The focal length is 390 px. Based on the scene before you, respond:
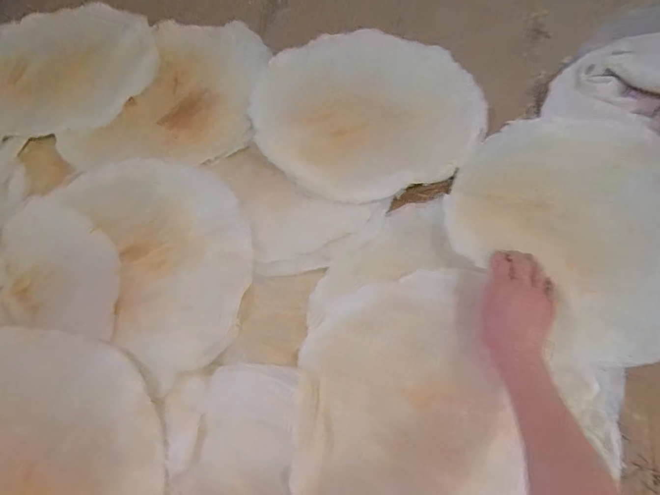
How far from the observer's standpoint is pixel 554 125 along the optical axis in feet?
1.834

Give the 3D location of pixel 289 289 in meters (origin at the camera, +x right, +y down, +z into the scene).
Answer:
(-0.050, 0.053, 0.485)

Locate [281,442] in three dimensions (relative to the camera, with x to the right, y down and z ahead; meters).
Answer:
(-0.052, 0.207, 0.412)

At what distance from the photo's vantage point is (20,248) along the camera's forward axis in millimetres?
510

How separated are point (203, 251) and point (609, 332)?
51.0 centimetres

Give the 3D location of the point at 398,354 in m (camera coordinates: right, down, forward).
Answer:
(0.081, 0.127, 0.462)

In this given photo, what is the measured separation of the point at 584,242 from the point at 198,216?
0.517 meters

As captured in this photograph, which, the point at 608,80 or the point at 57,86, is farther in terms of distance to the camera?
the point at 57,86

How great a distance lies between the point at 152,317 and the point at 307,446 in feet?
0.775

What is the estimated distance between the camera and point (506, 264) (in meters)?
0.460

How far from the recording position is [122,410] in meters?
0.419

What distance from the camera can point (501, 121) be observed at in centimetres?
57.0

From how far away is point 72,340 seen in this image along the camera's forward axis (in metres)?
0.452

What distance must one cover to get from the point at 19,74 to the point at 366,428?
74.4cm

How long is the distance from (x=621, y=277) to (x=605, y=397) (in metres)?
0.152

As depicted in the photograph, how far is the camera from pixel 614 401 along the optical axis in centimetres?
43.4

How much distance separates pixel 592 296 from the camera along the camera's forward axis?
1.570ft

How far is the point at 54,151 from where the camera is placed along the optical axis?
55.8 cm

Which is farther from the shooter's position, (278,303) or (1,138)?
(1,138)

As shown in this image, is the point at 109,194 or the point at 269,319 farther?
the point at 109,194

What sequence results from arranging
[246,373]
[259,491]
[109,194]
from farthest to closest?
[109,194] > [246,373] > [259,491]

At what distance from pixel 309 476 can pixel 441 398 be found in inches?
6.54

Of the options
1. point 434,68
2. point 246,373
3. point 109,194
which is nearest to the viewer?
point 246,373
